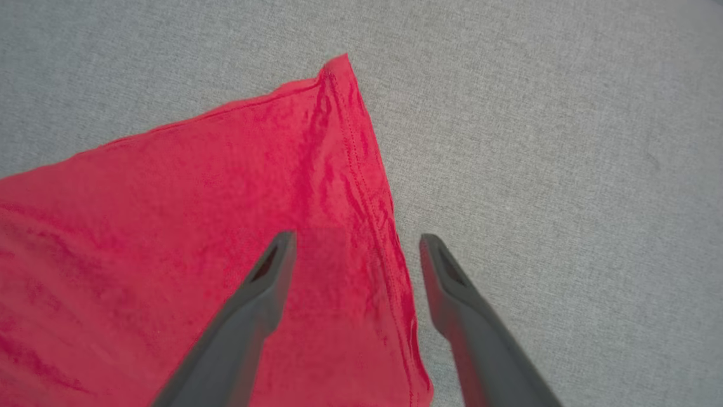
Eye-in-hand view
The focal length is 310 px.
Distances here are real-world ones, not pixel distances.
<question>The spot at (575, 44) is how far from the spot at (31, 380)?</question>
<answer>446 mm.</answer>
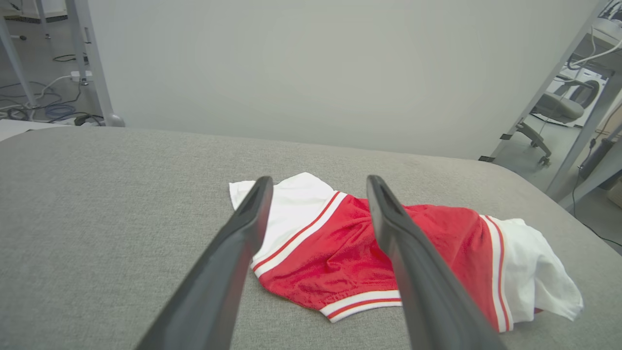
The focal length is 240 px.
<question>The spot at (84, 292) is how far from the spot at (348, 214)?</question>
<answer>265 mm.</answer>
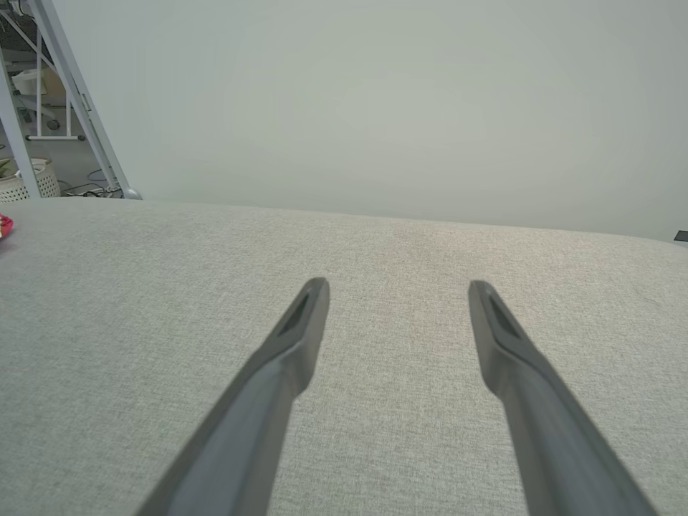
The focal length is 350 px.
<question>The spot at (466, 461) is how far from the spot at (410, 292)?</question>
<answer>152 mm.</answer>
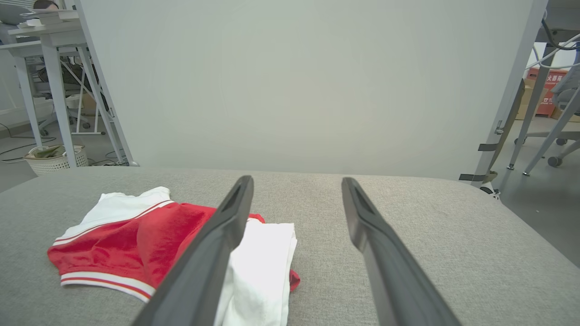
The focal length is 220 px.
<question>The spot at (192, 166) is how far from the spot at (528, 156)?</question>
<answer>2055 mm.</answer>
